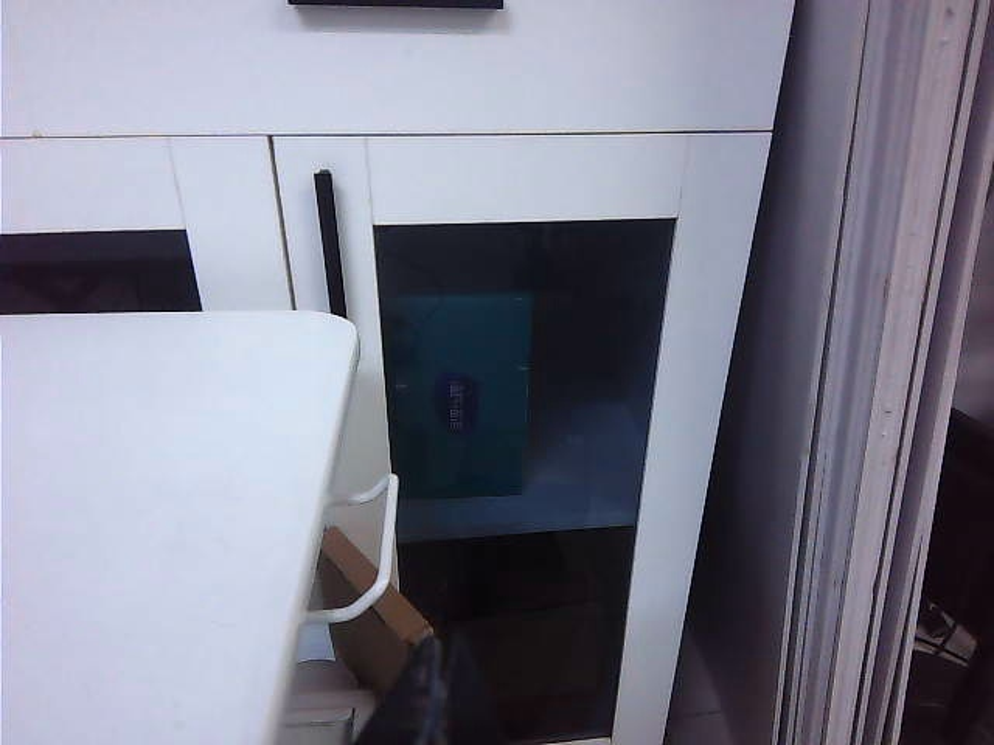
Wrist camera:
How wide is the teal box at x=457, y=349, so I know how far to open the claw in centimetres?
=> 13.2 cm
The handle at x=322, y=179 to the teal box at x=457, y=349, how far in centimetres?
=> 19.3 cm
